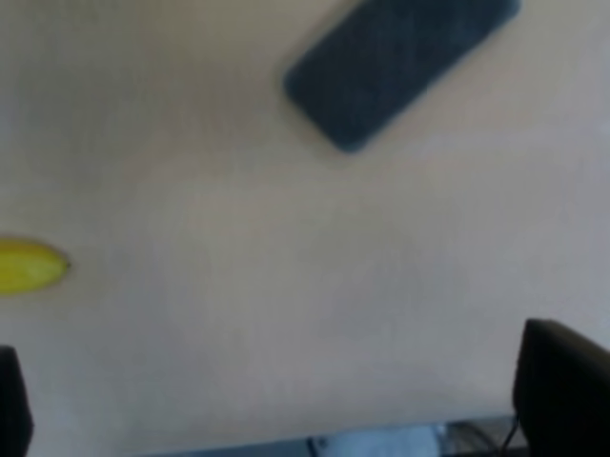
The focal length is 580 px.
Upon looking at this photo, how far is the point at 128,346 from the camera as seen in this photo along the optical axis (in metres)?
0.368

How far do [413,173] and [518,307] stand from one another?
95mm

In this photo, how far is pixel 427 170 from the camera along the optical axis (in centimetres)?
31.4

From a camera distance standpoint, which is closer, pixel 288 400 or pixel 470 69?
pixel 470 69

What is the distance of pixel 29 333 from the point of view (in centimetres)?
37.6

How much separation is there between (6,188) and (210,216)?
125 millimetres

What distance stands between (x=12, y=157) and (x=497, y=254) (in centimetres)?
28.3

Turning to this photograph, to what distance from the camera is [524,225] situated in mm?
314

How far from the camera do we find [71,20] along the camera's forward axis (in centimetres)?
32.2

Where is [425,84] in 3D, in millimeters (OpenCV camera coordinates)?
(59, -80, 302)

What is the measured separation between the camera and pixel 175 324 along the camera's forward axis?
0.359 metres

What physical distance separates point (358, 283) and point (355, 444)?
4.12 inches

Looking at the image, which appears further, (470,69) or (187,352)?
(187,352)

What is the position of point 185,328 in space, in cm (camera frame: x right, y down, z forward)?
(-7.7, 5.4, 35.9)

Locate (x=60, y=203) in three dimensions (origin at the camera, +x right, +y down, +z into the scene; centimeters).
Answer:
(-14.8, -2.2, 34.9)

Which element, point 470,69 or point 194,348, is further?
point 194,348

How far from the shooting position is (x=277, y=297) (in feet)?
1.130

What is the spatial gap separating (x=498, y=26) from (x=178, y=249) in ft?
0.693

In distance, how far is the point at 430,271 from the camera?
32.7 cm

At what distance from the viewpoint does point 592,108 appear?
295mm

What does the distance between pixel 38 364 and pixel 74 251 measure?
0.276 feet
